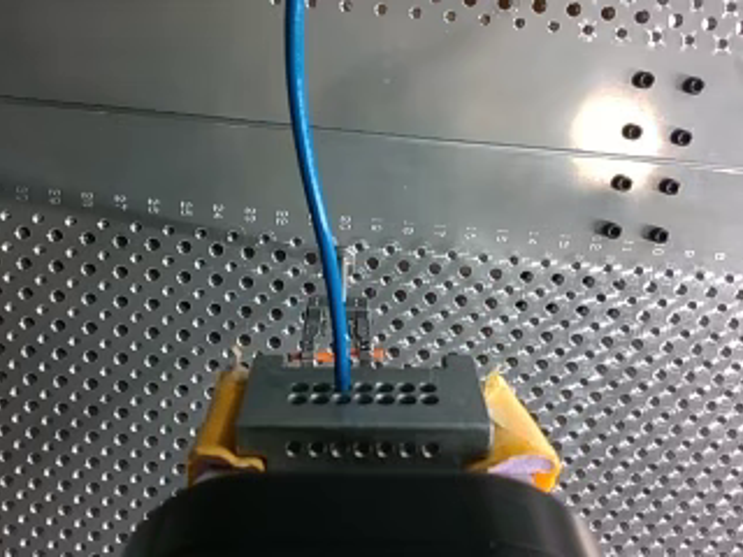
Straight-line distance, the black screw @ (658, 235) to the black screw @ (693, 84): 90 millimeters.
